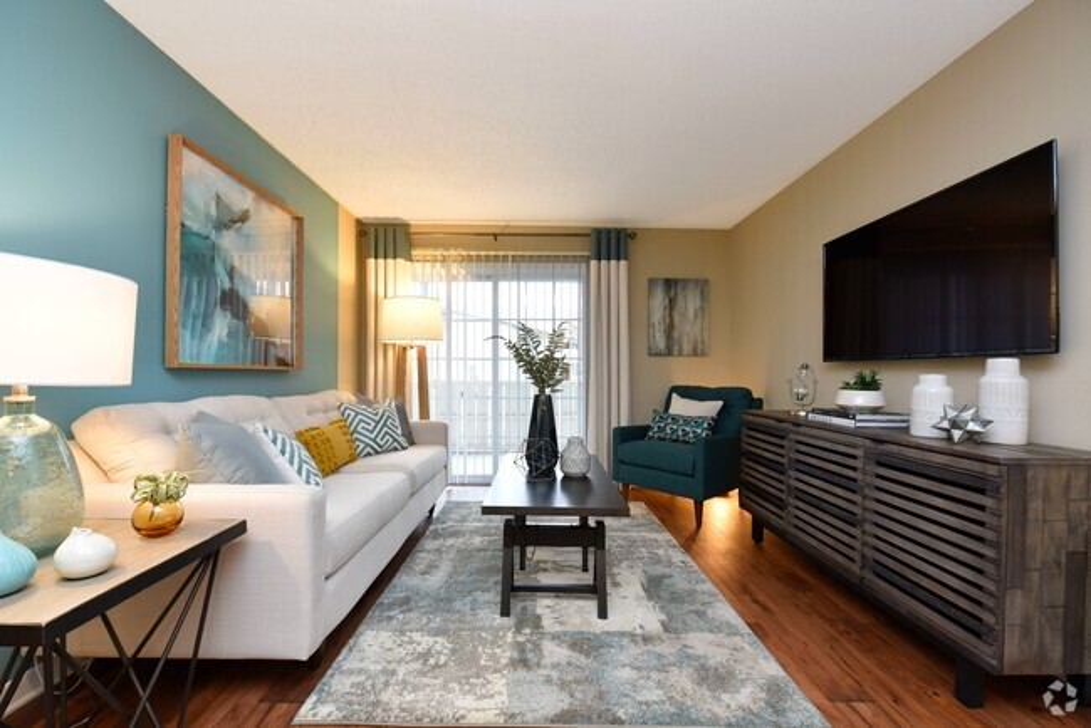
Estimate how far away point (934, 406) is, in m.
2.082
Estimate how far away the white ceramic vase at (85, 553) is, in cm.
116.3
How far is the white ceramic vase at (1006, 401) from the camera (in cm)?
183.6
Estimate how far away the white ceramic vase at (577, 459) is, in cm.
260.2
